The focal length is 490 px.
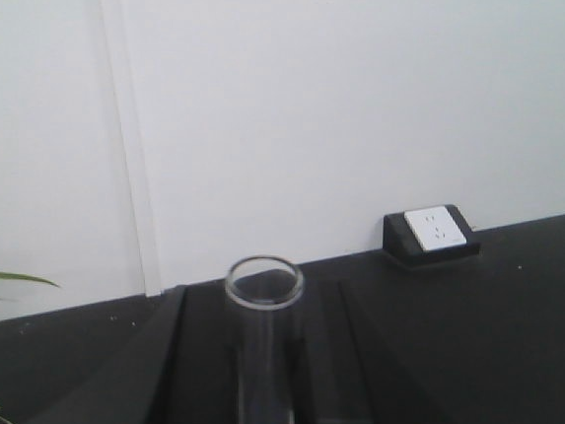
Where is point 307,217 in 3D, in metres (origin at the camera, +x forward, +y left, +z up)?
(0.871, -0.044, -0.010)

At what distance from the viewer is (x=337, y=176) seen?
86.3cm

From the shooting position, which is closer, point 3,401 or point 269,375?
point 269,375

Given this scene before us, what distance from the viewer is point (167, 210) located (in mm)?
781

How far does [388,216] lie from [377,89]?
23.5cm

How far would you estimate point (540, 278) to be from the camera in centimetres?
82.0

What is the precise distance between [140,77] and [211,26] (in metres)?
0.129

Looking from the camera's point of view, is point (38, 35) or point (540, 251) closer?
point (38, 35)

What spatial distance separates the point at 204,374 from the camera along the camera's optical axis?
8.8 cm

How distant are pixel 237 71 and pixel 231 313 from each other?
691 mm

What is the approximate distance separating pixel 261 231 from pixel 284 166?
0.398 ft

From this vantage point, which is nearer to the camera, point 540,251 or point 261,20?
point 261,20

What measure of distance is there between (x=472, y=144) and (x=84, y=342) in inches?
29.53

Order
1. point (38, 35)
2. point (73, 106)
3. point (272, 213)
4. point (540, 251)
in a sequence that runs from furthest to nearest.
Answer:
point (540, 251)
point (272, 213)
point (73, 106)
point (38, 35)

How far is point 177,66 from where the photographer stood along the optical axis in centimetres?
71.2

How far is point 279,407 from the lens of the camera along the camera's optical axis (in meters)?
0.098

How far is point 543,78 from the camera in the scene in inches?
36.78

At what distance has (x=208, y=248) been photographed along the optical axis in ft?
2.717

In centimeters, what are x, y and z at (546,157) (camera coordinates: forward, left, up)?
(100.0, -52.4, 11.0)

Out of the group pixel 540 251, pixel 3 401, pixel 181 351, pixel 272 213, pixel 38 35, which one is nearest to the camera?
pixel 181 351

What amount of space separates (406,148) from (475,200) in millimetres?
201

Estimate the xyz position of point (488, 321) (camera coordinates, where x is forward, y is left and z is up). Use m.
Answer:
(0.712, -0.289, -0.154)

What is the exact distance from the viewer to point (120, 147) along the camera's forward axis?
722mm
